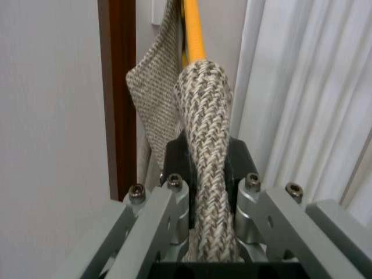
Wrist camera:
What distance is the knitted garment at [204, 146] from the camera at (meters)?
That's 0.105 m.
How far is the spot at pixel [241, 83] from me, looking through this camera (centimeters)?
That's 54.3 cm.
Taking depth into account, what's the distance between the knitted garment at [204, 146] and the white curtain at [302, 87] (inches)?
15.6 in or so.
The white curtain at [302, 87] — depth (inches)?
Close to 16.0 in.
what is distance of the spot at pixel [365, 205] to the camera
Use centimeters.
36.1 cm, roughly.
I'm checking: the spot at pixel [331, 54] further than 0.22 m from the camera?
Yes
